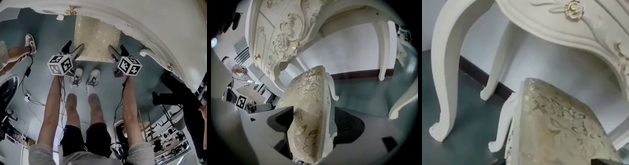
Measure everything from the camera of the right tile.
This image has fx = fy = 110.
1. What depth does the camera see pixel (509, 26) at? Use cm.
I'd say 51.0 cm.
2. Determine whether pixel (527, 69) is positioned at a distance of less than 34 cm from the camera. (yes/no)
no
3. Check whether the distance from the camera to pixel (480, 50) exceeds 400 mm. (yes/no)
yes
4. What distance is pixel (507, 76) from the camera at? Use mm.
Pixel (507, 76) sits about 814 mm away.
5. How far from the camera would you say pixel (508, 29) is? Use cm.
Somewhere near 51.5 cm.
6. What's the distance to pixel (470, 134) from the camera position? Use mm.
Its depth is about 556 mm.
